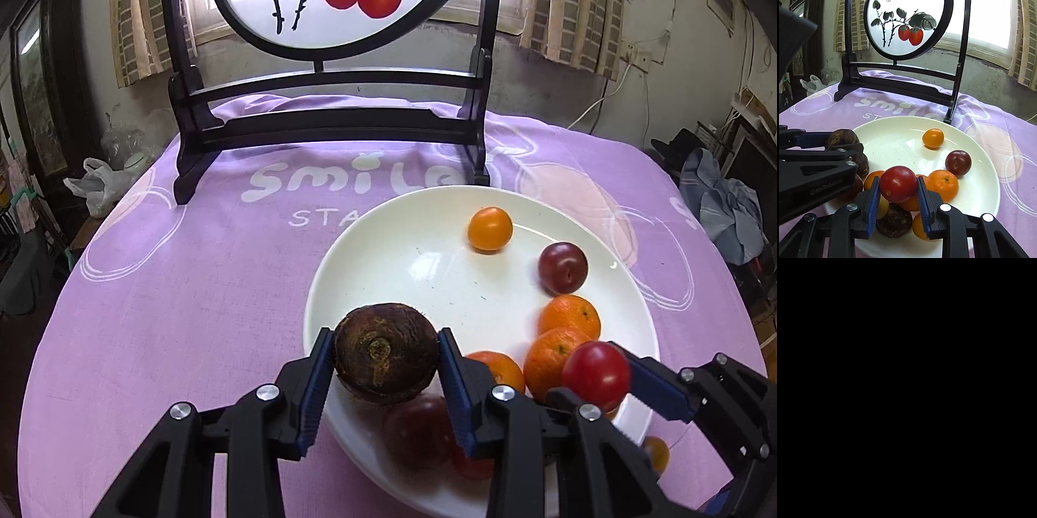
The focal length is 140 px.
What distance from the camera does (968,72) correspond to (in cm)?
83.5

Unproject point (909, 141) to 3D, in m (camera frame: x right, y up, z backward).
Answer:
(0.002, -0.022, -0.269)

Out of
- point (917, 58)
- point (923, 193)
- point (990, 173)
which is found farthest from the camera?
point (917, 58)

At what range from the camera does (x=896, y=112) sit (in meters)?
0.35

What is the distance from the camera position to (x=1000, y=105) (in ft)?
2.74

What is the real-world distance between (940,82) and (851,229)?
1.01m

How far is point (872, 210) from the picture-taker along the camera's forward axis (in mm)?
75

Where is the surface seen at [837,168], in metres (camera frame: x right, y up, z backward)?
(-0.041, -0.022, -0.074)

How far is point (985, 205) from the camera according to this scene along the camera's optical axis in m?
0.15

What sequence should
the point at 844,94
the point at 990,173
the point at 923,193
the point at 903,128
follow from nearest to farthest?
the point at 923,193 → the point at 990,173 → the point at 903,128 → the point at 844,94

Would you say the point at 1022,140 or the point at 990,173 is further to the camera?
the point at 1022,140

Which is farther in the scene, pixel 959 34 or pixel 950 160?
pixel 959 34

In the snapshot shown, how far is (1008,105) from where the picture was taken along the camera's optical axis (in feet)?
2.63

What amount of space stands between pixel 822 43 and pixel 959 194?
1.68m

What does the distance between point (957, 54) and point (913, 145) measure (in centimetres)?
81.6

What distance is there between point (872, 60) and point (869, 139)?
1.03 metres

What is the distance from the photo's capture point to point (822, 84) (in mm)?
966

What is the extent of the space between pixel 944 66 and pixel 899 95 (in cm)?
62.1

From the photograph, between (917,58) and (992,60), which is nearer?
(992,60)

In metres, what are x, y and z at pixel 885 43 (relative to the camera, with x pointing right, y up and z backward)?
(-0.059, 0.243, -0.350)

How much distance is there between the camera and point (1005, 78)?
0.73 metres

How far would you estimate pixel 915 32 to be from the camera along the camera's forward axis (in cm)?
27.3

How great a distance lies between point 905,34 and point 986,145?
1.012 feet
